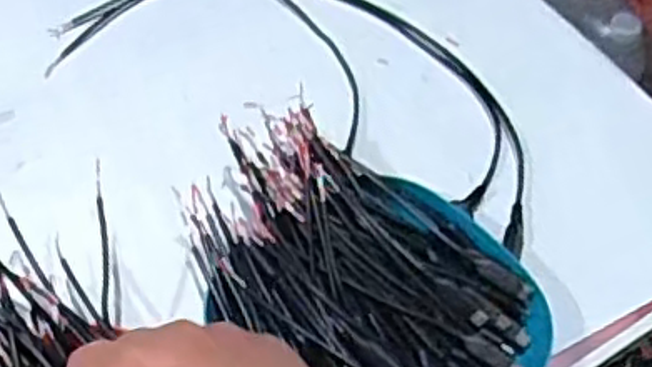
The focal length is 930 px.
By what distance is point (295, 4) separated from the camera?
565mm

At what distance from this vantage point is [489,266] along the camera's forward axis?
0.440 meters

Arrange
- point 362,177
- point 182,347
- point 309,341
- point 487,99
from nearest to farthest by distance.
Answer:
point 182,347 < point 309,341 < point 362,177 < point 487,99

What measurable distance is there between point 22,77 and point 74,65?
3.1 cm

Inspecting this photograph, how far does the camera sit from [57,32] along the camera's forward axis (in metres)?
0.562

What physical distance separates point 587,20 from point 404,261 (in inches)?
24.36

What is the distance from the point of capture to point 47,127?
20.58 inches

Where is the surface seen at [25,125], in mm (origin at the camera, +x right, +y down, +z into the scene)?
(-172, -33, 523)

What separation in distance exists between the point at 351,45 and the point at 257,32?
5.6 centimetres

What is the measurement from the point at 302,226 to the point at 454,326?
83mm

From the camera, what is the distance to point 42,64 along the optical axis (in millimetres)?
548

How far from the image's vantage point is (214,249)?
0.436m

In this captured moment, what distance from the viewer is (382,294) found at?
42.7 cm

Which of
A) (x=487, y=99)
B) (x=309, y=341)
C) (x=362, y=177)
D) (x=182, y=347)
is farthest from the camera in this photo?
(x=487, y=99)

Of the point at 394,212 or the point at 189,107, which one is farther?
the point at 189,107

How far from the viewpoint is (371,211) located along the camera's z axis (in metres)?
0.447

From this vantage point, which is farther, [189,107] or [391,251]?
[189,107]

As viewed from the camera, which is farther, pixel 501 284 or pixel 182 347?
pixel 501 284

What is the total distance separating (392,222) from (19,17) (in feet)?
0.927

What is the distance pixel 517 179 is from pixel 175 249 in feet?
0.593

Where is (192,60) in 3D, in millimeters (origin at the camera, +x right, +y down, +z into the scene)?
(-78, -72, 544)

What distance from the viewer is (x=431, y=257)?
44.1 cm

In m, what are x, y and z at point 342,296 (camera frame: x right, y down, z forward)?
(0.007, 0.051, 0.424)
